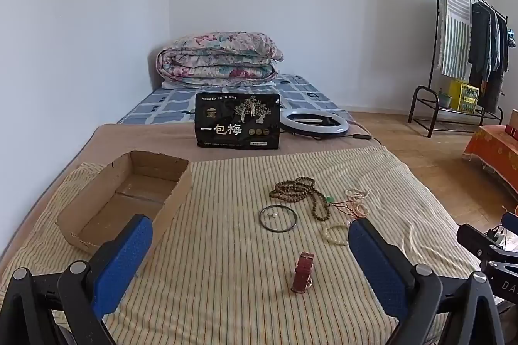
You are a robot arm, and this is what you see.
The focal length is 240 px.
- Tell me how wide the black snack bag at x=228, y=120 is.
- 15.3 cm.
- What is the longest dimension of the black snack bag at x=228, y=120?
- 23.6 cm.
- Does the black snack bag at x=228, y=120 or the striped cloth at x=211, y=290 sit farther from the camera?
- The black snack bag.
